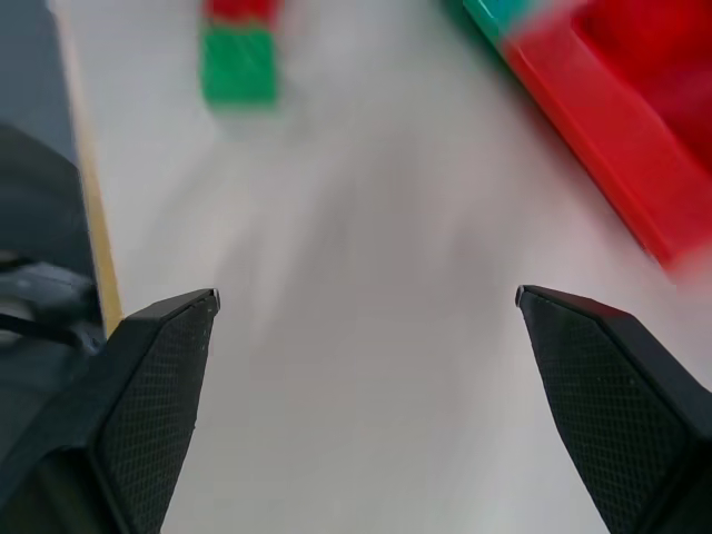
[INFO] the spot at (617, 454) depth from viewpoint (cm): 6.7
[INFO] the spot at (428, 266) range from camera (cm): 17.4
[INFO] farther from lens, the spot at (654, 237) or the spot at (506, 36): spot at (506, 36)
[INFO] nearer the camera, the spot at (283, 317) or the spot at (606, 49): spot at (283, 317)
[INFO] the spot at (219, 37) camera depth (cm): 18.5
